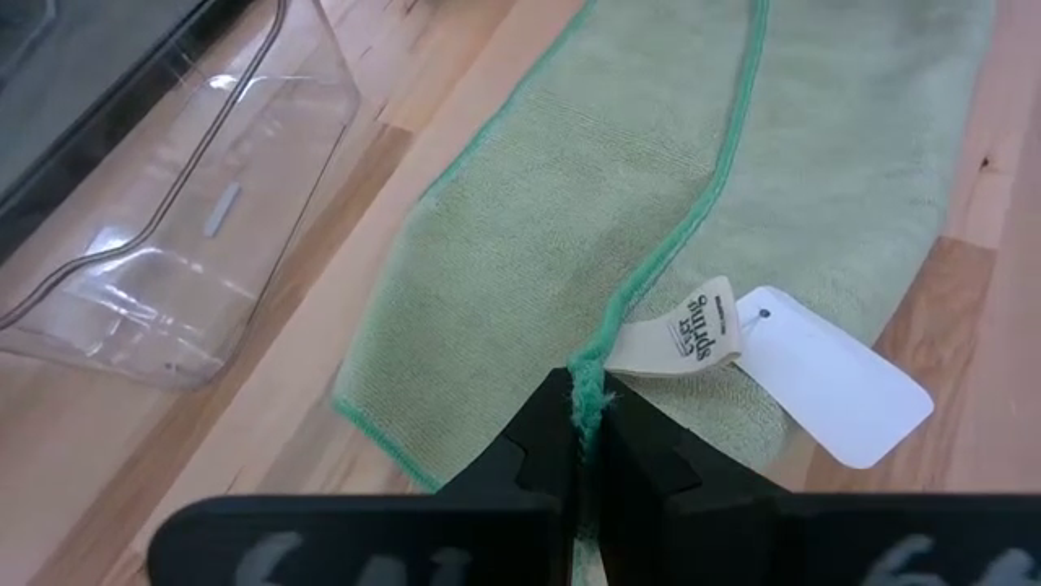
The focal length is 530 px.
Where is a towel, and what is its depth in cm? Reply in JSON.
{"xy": [579, 176], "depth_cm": 29.7}
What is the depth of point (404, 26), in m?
0.384
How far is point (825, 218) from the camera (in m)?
0.259
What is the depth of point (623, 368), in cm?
22.6
